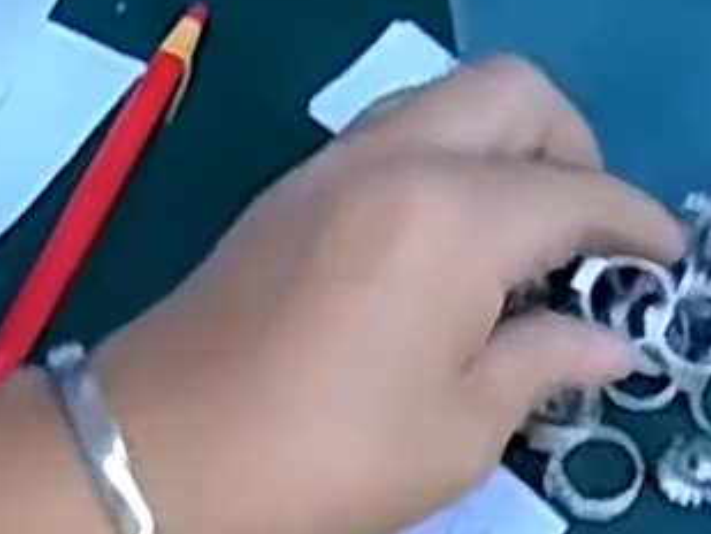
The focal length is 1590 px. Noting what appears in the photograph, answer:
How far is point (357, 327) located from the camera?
280 mm

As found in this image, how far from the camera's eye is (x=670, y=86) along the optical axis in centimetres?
43.3

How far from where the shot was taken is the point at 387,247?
28.0cm

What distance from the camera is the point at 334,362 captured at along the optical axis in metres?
0.281

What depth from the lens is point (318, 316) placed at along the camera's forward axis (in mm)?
281

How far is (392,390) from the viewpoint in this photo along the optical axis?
0.928 ft

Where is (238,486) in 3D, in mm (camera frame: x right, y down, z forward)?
(-21, 39, 281)

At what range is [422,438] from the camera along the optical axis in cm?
28.8

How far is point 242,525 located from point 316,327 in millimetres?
37

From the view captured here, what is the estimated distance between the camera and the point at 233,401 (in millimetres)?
281

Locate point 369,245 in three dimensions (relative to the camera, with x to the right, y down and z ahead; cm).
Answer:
(0.3, -0.4, 28.1)

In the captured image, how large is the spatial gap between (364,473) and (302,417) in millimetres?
16

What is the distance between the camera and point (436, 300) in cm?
28.2

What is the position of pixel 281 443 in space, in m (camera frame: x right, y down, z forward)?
(-0.013, 0.031, 0.281)
